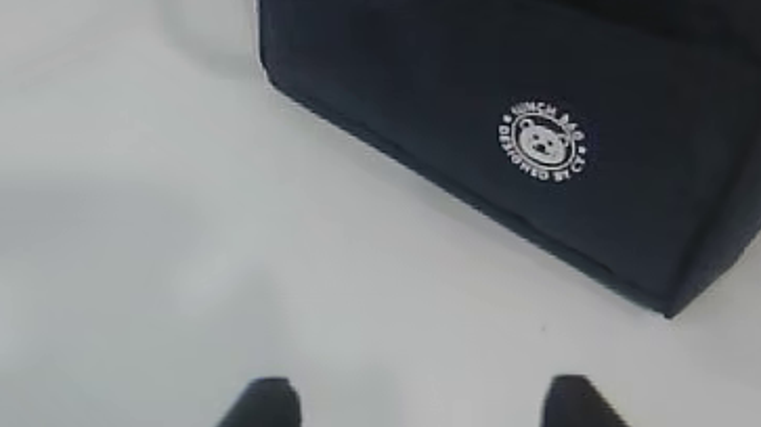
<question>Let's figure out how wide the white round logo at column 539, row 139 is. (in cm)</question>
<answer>Close to 3.2 centimetres.</answer>
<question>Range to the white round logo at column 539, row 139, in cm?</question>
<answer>36.0 centimetres.</answer>
